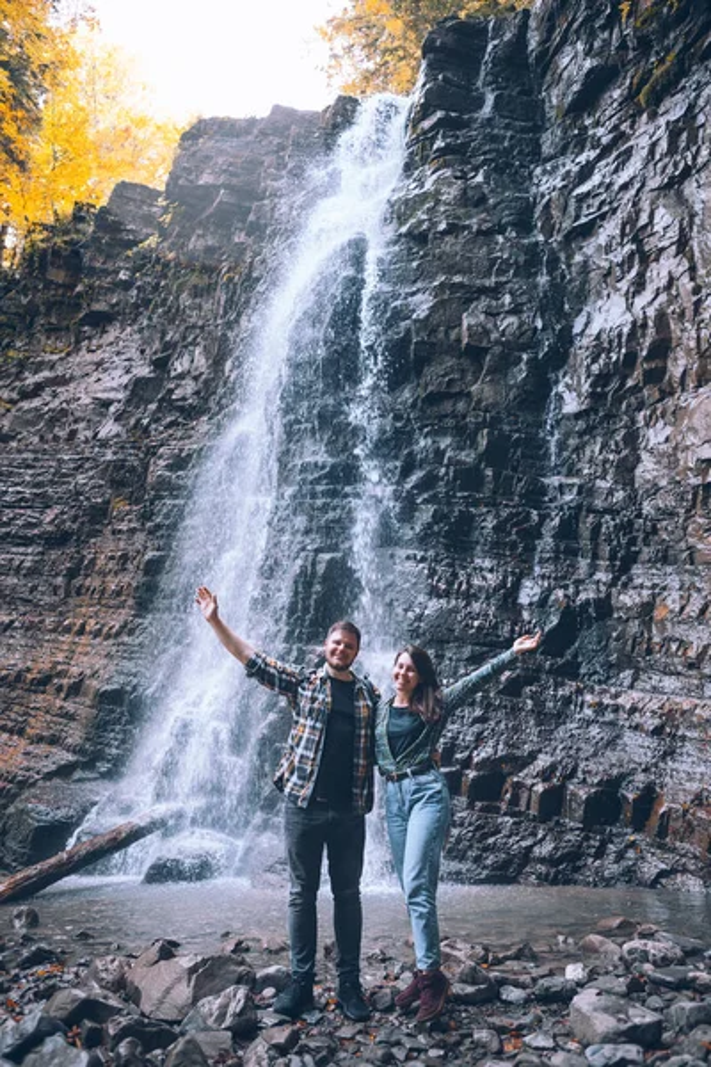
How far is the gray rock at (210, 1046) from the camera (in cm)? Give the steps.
Endpoints: (201, 1030), (221, 1062)
Real span ≈ 18.7 cm
Span in pixels = √((221 - 201)² + (1062 - 1030)²) = 38 px
Focal length ≈ 770 px
Depth = focal length · real span / span in pixels = 770 · 18.7 / 38 = 378.9 cm
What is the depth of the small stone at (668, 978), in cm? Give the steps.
Endpoints: (647, 978), (688, 974)
Real span ≈ 24.0 cm
Span in pixels = √((688 - 647)² + (978 - 974)²) = 41 px
Depth = focal length · real span / span in pixels = 770 · 24.0 / 41 = 450.7 cm
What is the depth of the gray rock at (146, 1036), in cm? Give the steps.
Endpoints: (106, 1031), (177, 1036)
Real span ≈ 36.6 cm
Span in pixels = √((177 - 106)² + (1036 - 1031)²) = 71 px
Depth = focal length · real span / span in pixels = 770 · 36.6 / 71 = 396.9 cm
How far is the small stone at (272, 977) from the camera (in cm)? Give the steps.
Endpoints: (255, 977), (290, 977)
Real span ≈ 21.4 cm
Span in pixels = 290 - 255 = 35 px
Depth = focal length · real span / span in pixels = 770 · 21.4 / 35 = 470.8 cm
